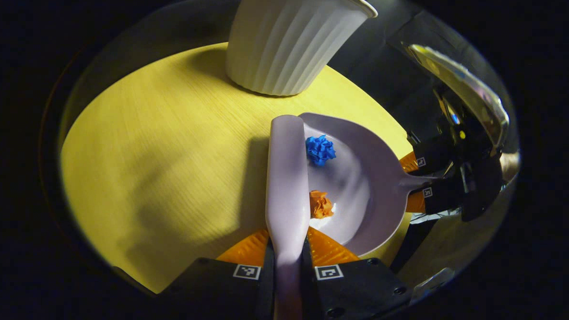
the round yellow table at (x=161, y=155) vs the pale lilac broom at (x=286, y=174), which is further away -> the round yellow table
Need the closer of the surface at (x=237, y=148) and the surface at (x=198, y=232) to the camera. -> the surface at (x=198, y=232)
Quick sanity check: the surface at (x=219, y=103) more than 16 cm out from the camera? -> yes
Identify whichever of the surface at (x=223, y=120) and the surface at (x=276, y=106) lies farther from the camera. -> the surface at (x=276, y=106)
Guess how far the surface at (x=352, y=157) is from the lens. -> 23.2 cm
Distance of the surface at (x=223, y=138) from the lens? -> 19.4 cm
